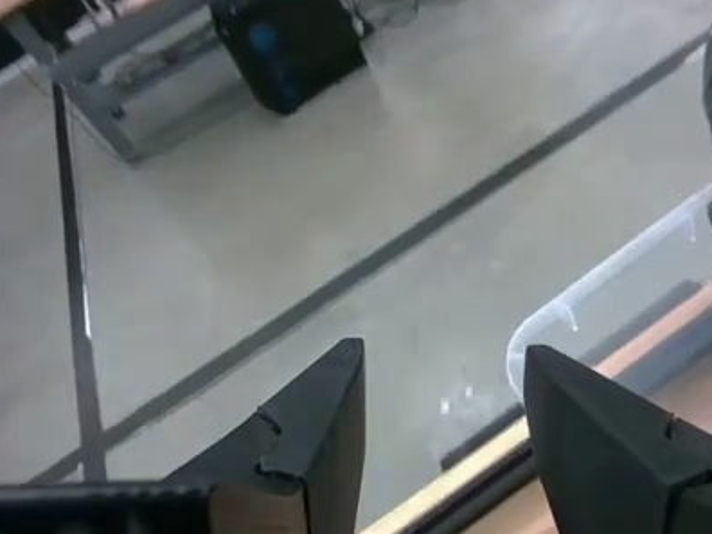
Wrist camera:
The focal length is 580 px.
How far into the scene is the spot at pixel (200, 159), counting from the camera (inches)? Close to 102.6 inches.
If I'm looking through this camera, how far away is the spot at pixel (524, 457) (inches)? Looks like 15.4 inches.
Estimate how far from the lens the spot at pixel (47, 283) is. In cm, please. Maybe 243.2 centimeters.
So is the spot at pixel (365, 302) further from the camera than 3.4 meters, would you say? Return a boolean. false
